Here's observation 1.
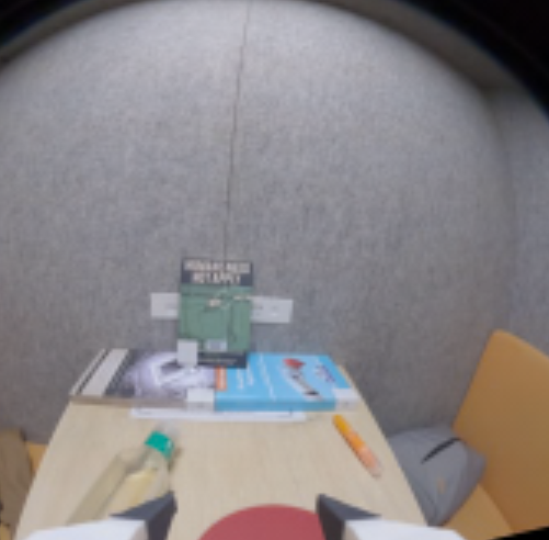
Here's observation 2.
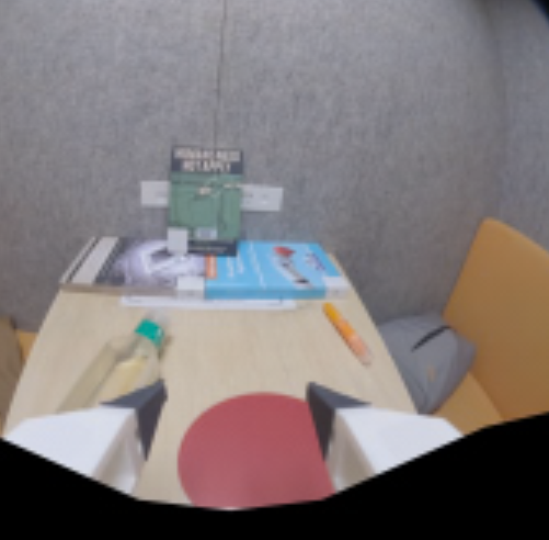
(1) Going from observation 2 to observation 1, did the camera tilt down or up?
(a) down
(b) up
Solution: b
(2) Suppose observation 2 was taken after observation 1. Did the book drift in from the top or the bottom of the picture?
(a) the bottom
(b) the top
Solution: a
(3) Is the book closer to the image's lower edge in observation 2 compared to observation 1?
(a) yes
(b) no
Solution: b
